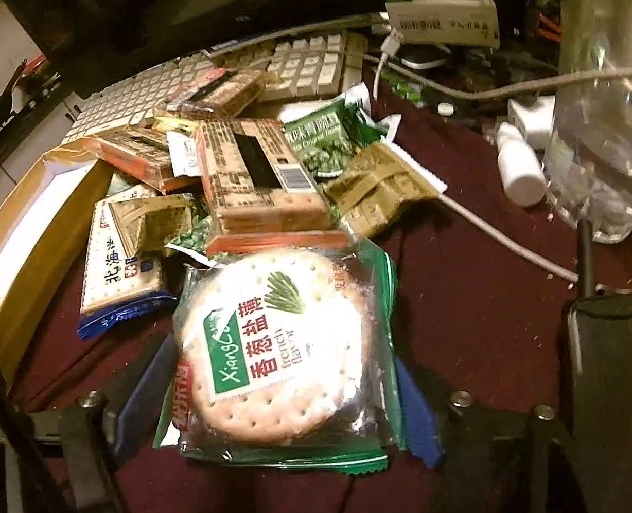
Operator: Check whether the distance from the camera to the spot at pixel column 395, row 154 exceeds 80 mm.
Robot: Yes.
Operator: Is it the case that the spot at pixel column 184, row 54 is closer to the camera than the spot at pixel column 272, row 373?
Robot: No.
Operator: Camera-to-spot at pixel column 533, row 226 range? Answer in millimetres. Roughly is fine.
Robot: 150 mm.
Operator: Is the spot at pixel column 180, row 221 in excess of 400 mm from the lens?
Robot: No.
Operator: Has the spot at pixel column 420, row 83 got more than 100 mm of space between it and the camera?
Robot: Yes.
